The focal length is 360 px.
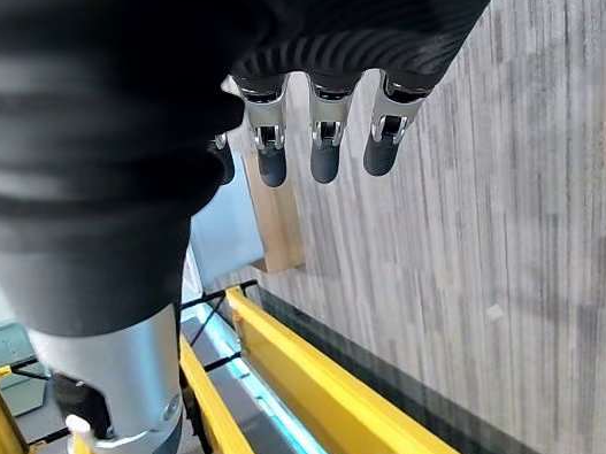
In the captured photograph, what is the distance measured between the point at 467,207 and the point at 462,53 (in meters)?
0.26

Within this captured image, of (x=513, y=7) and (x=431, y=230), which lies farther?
(x=431, y=230)

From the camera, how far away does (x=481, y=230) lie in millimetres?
659

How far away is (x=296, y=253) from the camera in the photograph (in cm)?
121.1

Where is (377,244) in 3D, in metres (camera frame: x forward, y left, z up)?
(0.906, -0.188, -0.043)

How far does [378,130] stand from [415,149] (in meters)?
0.61

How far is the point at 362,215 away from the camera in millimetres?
922

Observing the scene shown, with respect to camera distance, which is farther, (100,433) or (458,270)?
(458,270)

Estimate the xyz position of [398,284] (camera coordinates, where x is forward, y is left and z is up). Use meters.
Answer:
(0.888, -0.235, -0.142)

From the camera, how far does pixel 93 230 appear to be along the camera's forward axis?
0.05 metres

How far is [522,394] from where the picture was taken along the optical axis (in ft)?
2.25

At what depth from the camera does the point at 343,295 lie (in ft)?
3.64

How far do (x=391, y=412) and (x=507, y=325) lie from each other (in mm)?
326

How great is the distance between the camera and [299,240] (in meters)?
1.21

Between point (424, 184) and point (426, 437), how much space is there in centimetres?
51.2

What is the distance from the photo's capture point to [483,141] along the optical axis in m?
0.61

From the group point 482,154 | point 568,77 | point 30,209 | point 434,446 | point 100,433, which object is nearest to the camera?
point 30,209

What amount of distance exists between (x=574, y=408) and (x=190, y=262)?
930 mm

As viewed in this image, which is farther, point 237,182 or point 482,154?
point 237,182

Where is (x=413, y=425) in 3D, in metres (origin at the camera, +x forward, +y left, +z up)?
(0.761, -0.233, -0.420)

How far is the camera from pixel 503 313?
26.39 inches

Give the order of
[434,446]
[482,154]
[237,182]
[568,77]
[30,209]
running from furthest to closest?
[237,182], [434,446], [482,154], [568,77], [30,209]

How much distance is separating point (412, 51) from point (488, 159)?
0.60 metres
